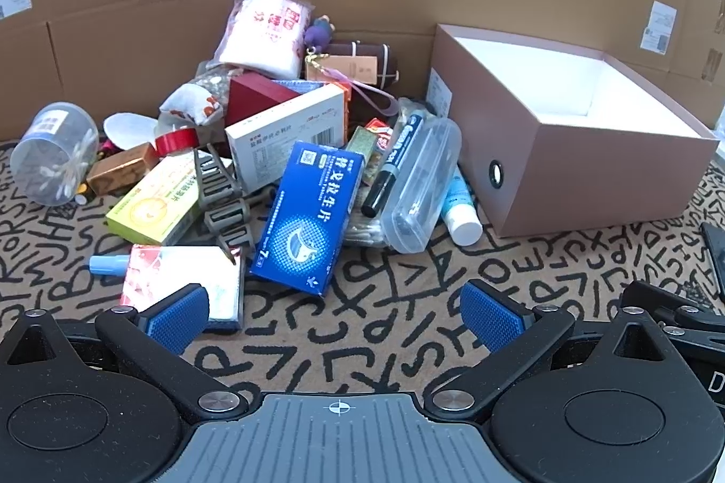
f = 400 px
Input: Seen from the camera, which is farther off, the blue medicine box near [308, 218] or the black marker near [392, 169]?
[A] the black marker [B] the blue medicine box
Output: [A]
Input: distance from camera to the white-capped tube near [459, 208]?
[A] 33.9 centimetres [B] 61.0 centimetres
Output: [A]
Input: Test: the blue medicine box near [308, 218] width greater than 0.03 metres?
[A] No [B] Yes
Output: [B]
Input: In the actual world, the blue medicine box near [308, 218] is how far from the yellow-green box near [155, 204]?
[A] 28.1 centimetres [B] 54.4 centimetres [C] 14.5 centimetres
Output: [C]
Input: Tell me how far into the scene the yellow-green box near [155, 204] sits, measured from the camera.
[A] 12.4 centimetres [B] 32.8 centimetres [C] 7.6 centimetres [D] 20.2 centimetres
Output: [B]
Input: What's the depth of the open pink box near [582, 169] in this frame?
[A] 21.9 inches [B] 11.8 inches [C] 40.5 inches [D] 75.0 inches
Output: [B]
